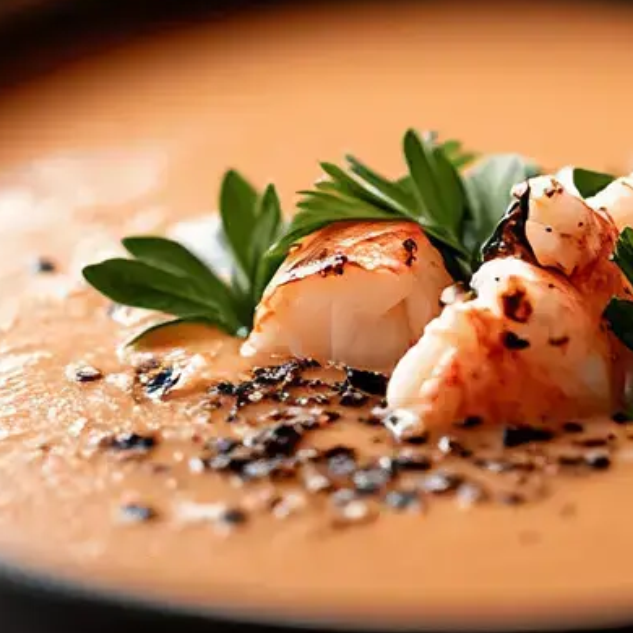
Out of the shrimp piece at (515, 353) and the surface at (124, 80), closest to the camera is the shrimp piece at (515, 353).
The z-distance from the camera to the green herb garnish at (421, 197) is 37.8 centimeters.
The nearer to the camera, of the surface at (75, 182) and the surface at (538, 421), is the surface at (538, 421).
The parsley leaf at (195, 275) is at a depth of 37.0 centimeters.
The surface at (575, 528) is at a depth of 33.0 centimeters.
